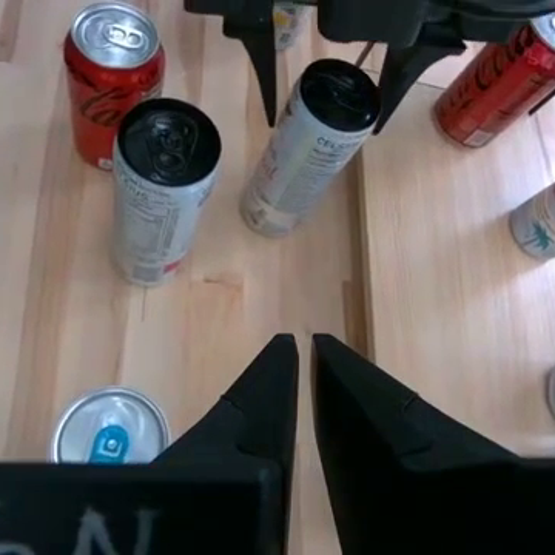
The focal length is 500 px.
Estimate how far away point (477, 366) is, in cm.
39.4
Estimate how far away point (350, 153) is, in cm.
32.7
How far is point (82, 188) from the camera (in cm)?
40.3
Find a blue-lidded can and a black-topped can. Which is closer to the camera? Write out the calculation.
Blue-lidded can: at (111, 430), depth ≈ 22.6 cm
Black-topped can: at (167, 141), depth ≈ 26.3 cm
Compare the depths: 22.6 < 26.3
Answer: blue-lidded can
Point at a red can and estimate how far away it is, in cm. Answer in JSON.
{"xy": [520, 68], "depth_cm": 38.2}
